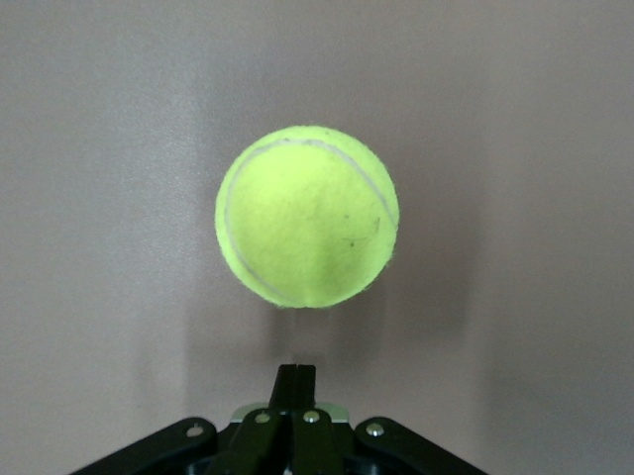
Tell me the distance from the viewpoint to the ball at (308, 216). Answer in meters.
around 0.121 meters
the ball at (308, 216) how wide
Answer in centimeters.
around 6.6 centimeters
